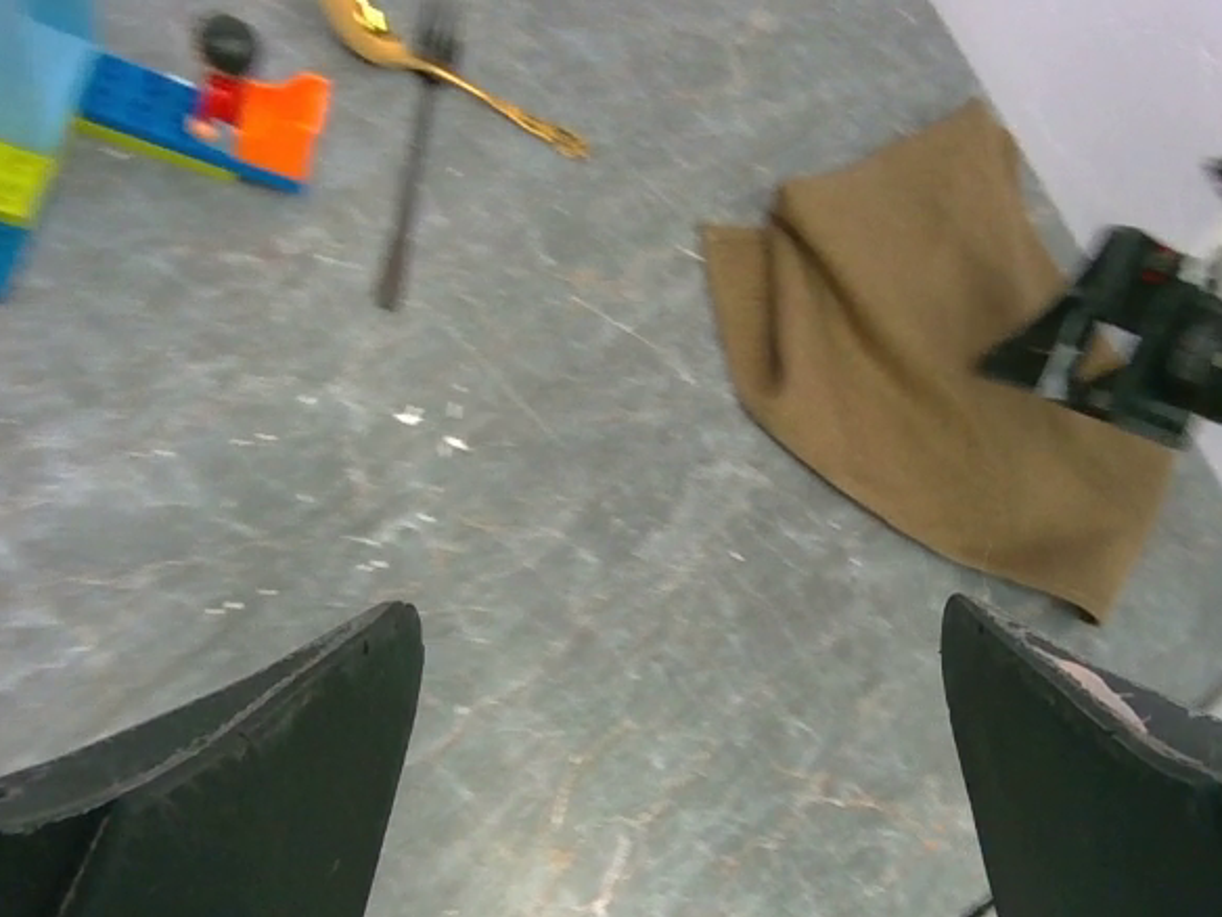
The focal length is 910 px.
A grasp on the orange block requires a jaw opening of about 4 cm.
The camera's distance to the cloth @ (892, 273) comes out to 60 cm.
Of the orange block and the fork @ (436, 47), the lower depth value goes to the orange block.
